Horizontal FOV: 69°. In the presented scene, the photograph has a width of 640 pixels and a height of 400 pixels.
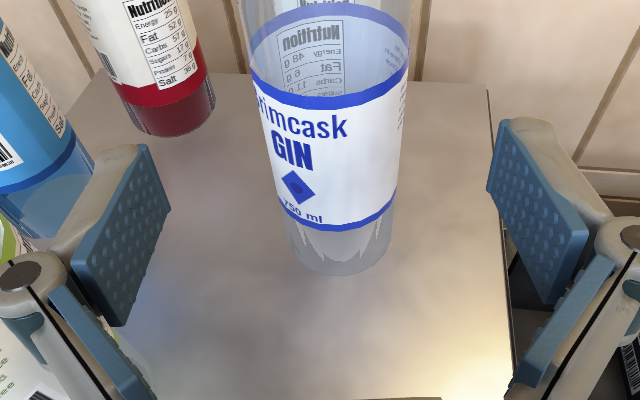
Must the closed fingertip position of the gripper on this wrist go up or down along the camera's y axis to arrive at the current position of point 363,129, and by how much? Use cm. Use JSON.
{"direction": "up", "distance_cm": 2.2}

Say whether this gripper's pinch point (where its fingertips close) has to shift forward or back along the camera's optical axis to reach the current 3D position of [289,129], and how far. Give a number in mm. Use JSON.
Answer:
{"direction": "forward", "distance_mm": 82}

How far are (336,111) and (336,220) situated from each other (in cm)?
8.1

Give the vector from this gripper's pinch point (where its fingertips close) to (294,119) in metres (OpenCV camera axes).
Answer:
(-0.013, -0.026, 0.075)

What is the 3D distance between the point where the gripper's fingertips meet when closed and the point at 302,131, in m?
0.082

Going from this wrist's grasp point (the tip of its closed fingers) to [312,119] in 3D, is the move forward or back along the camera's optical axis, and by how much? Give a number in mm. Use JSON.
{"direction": "forward", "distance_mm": 71}

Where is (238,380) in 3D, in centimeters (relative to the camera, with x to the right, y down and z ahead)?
(-5.0, 11.0, 28.3)

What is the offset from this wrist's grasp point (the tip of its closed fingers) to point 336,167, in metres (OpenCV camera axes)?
(0.007, -0.006, 0.094)

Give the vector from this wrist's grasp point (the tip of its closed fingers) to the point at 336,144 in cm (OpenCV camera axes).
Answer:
(0.7, -1.6, 8.2)

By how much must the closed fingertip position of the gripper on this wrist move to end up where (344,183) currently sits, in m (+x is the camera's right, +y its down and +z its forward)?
(0.012, 0.002, 0.105)

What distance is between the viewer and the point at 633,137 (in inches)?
24.12

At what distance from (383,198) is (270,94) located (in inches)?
3.77

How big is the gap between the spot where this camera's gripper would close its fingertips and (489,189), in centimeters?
5.0

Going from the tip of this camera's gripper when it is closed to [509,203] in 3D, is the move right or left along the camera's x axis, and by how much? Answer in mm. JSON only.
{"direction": "right", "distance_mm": 49}

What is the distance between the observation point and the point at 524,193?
0.114 meters

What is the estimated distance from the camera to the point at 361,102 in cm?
20.2

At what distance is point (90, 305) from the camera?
11.1cm

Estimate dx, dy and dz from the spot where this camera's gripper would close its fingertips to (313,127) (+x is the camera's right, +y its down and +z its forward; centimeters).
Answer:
(-0.4, -2.2, 7.5)

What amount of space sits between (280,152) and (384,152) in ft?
0.174

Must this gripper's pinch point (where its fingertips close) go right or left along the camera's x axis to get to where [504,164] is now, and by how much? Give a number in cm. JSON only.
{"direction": "right", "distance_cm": 4.9}
